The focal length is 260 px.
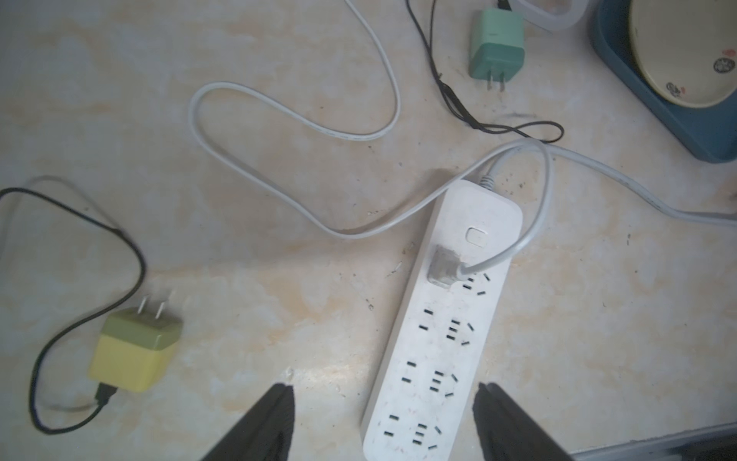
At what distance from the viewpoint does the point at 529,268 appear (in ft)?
0.808

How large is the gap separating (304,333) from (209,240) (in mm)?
105

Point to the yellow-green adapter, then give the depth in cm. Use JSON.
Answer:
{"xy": [133, 354], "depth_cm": 17.7}

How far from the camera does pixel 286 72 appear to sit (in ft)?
0.713

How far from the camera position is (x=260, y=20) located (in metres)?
0.215

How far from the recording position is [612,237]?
261 millimetres

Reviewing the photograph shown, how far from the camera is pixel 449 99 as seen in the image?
0.239m

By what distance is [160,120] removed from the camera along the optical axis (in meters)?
0.203

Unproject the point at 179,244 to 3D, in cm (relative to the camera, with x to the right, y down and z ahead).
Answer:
(-15.2, 0.8, 20.4)

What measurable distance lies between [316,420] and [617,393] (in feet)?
0.976

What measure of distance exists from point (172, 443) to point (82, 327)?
0.354 ft

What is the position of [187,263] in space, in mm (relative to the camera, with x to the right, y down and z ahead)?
(-147, 21, 205)

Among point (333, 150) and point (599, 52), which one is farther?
point (599, 52)

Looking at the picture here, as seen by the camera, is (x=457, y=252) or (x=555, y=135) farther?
(x=555, y=135)

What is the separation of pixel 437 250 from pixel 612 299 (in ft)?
0.673

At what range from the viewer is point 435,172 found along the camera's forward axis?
23.5 centimetres

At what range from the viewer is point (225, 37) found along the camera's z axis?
21.1cm

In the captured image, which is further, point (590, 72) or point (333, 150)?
point (590, 72)
